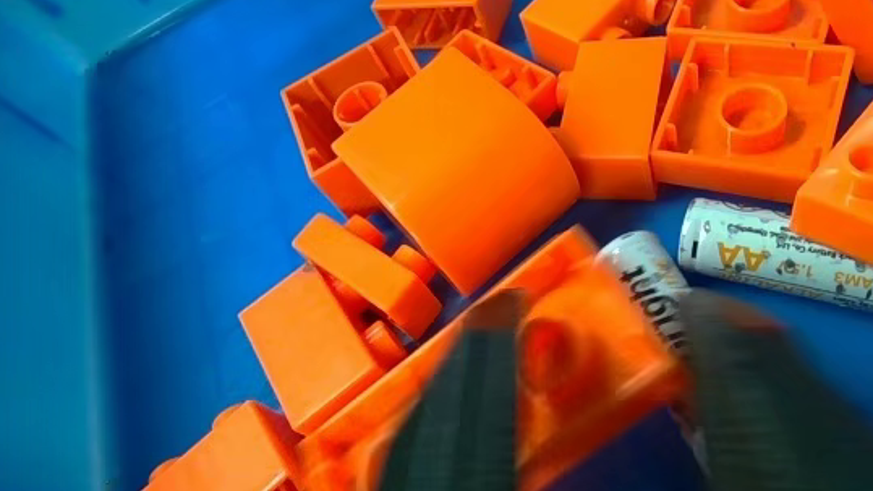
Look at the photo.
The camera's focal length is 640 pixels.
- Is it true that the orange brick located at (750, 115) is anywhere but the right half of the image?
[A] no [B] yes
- A
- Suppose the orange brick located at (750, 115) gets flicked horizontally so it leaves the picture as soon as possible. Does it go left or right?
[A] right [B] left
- A
